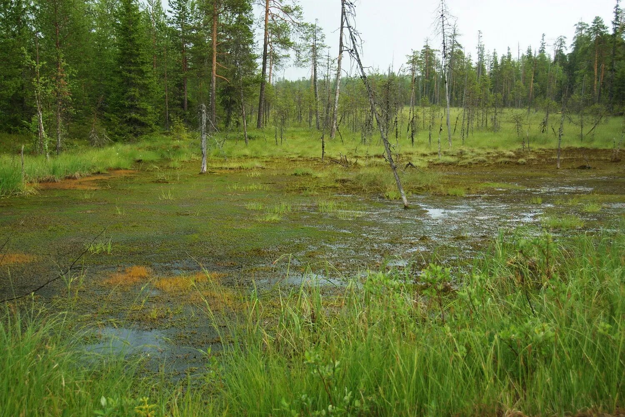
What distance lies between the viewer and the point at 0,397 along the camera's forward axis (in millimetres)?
2146

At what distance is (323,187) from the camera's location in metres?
14.0

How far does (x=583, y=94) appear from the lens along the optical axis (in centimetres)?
4603

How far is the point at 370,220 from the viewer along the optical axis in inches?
352

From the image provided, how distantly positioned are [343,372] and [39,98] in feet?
59.9

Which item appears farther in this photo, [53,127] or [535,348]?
[53,127]

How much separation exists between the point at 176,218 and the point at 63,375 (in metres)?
6.78

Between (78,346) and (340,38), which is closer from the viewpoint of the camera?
(78,346)

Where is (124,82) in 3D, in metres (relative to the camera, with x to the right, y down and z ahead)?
(-12.66, -8.50, 28.53)

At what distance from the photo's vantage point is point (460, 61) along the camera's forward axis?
4844cm

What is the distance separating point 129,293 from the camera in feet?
16.1

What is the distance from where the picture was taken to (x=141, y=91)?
28688 millimetres

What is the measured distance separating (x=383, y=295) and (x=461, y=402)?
154 cm

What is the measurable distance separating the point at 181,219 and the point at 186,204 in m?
1.88

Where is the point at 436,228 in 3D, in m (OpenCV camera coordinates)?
(2.39, 0.38, 8.20)

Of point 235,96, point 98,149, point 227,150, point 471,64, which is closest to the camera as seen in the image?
point 98,149

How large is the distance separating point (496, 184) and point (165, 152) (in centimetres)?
1669

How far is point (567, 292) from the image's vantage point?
2809 mm

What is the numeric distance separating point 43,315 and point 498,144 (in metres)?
32.9

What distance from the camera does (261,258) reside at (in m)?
6.29

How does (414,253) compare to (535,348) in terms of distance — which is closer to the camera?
(535,348)

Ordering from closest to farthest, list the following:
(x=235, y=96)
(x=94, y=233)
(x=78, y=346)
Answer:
(x=78, y=346), (x=94, y=233), (x=235, y=96)

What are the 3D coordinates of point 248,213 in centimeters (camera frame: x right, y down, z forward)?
(-144, 12, 955)
